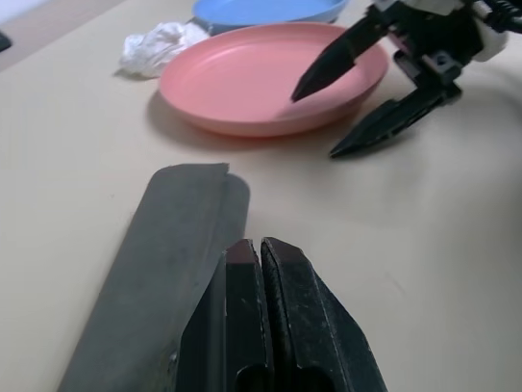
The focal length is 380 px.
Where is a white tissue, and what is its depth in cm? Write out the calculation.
Position in the image: (148, 52)
Edge pixels: (125, 71), (184, 24)
Span in the image = sqrt((184 - 125)^2 + (71 - 24)^2) = 75 px
Physical span: about 7.7 cm
Distance = focal length * physical span / span in the image = 380 * 7.7 / 75 = 39.0 cm
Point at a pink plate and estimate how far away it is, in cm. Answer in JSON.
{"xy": [223, 70], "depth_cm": 36.6}
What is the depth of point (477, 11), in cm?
21.1
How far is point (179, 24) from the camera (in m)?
0.389
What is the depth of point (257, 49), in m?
0.388
